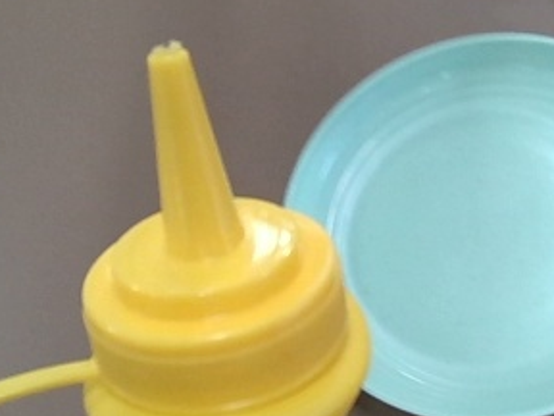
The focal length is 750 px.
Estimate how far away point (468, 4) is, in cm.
43.4
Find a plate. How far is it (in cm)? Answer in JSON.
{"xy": [503, 185], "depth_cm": 37.4}
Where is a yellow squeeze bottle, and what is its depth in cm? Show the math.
Pixel: (226, 326)
Edges: (89, 333), (348, 406)
Span in pixels = √((348 - 89)² + (406 - 333)²) = 269 px
True span ≈ 3.7 cm
Distance from the camera = focal length × true span / span in pixels = 750 × 3.7 / 269 = 10.3 cm
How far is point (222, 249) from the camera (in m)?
0.103
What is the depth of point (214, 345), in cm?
9.6
